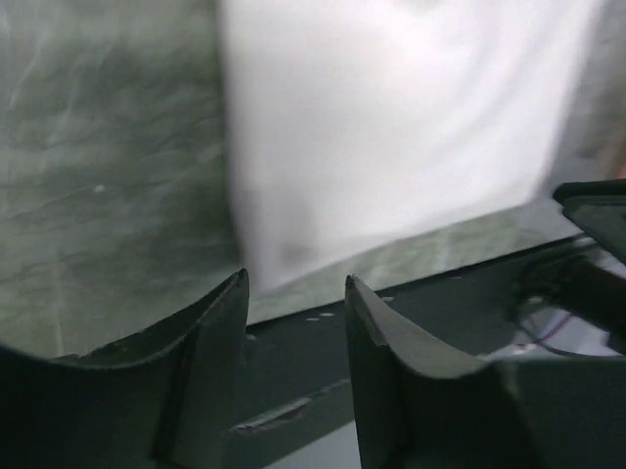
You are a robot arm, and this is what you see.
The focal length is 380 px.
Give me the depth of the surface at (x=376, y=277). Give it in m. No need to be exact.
It's 0.25m away.
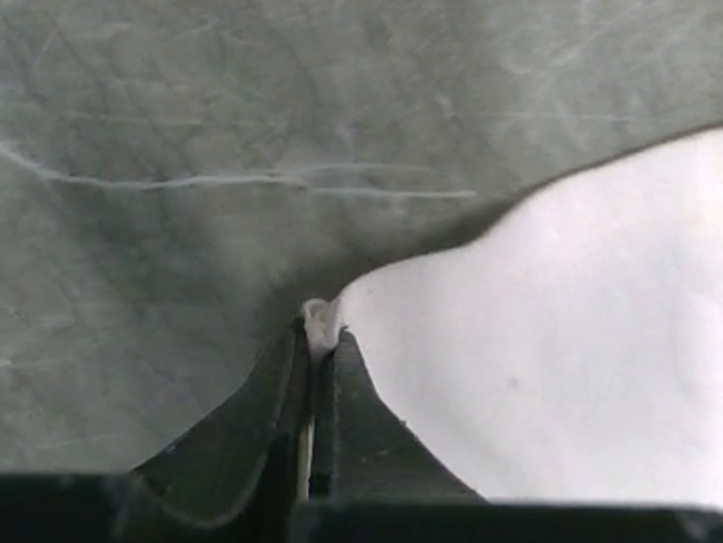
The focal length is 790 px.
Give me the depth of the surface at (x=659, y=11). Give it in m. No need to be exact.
It's 0.16m away.
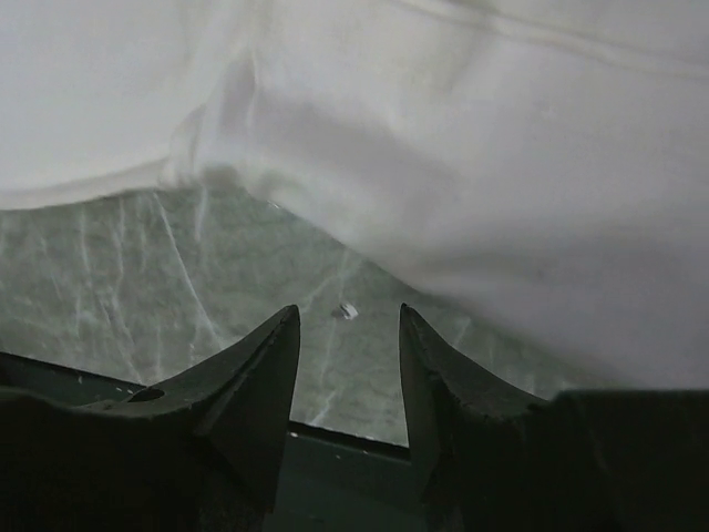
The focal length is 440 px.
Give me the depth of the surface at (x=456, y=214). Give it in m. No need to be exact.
It's 0.15m away.
